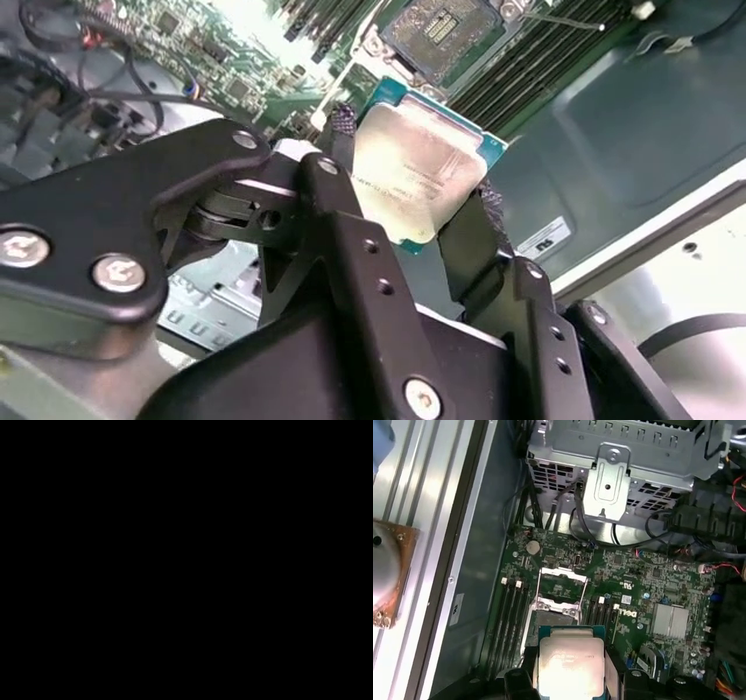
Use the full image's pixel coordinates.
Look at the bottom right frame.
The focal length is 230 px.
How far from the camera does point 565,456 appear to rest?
0.862 ft

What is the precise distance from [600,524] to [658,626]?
16.7cm

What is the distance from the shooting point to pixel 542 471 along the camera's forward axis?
0.294 metres

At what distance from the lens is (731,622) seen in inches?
11.06

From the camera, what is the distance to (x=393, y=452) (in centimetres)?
36.9

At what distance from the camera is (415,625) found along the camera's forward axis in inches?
13.71

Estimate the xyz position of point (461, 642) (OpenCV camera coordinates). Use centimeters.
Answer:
(-10.5, 8.7, 25.1)

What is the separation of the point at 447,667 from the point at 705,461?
324mm

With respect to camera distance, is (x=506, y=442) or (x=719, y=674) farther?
(x=719, y=674)

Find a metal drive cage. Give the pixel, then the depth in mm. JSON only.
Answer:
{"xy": [606, 455], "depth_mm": 261}

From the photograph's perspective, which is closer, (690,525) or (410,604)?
(690,525)

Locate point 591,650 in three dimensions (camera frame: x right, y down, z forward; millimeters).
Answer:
(22, 57, 149)

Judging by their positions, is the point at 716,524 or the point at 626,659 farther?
the point at 626,659

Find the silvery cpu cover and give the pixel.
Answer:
[560, 576]

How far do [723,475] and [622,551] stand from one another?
0.145 m

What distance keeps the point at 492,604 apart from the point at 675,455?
0.976 ft

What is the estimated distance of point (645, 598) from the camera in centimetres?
32.7

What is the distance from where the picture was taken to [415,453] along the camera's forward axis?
37.0 centimetres

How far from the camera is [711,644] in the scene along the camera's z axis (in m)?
0.313
